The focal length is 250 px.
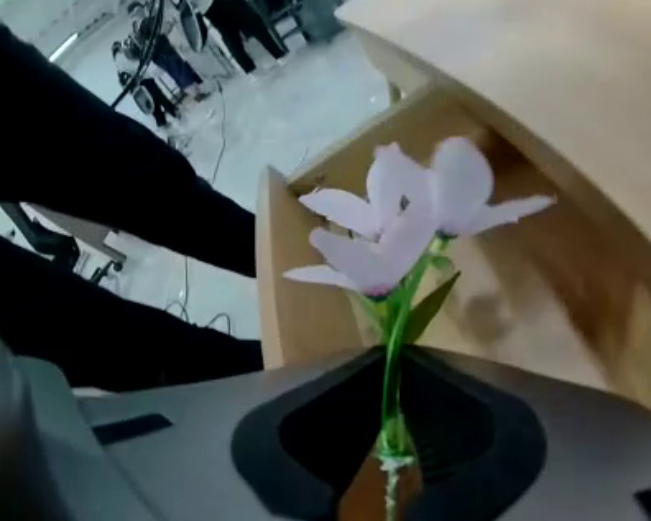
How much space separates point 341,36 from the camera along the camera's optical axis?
165.2 cm

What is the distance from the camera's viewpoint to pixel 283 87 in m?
1.534

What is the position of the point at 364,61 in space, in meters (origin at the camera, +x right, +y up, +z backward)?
(0.169, 1.177, -1.186)

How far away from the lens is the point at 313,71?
1.455m

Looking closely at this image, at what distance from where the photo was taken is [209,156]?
1525 millimetres

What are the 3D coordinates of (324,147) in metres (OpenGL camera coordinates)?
(-0.018, 0.450, -0.939)

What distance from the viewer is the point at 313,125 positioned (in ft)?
3.502

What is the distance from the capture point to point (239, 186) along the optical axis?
1129mm

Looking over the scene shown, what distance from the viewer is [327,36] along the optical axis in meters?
1.790

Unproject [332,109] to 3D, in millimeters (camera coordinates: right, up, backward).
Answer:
(6, 714, -1059)

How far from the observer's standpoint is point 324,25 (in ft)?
5.595

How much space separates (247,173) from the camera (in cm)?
114.4
